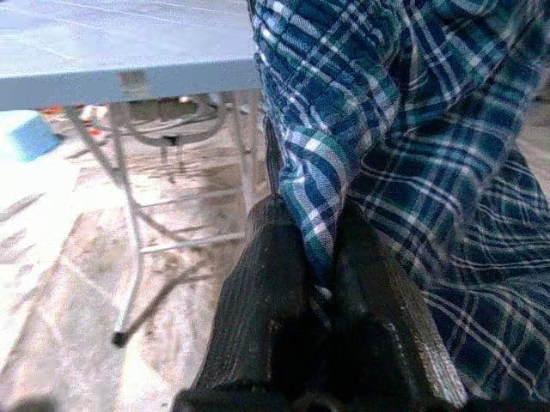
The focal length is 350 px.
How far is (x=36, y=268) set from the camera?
1105 mm

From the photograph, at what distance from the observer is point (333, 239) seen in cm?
6.7

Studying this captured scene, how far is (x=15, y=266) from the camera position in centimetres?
111.1

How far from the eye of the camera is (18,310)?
0.991 m

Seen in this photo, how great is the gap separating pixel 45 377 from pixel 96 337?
0.129 meters

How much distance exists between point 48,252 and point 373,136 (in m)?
1.330

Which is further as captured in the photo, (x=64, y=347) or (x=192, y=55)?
(x=64, y=347)

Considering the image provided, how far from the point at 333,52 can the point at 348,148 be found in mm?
23

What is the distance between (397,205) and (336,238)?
0.128 feet

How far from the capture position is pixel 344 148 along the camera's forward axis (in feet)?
0.238

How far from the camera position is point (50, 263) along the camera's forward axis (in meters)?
1.118

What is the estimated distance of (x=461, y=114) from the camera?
109 millimetres

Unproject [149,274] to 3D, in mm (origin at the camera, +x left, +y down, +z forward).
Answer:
(380, 224, 1072)

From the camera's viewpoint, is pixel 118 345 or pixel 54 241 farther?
pixel 54 241

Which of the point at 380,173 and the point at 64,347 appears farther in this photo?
the point at 64,347

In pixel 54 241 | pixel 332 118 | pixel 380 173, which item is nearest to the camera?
pixel 332 118

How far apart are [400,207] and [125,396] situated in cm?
92.2

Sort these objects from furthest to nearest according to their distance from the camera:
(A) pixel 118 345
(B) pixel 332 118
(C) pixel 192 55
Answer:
(A) pixel 118 345
(C) pixel 192 55
(B) pixel 332 118

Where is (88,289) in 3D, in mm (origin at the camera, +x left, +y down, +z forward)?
(548, 262, 1035)

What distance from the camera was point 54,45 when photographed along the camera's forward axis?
49.2 centimetres

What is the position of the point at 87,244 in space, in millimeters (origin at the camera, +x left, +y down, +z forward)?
(628, 145, 1175)

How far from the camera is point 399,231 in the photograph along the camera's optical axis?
0.318 ft

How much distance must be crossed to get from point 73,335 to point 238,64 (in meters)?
0.869
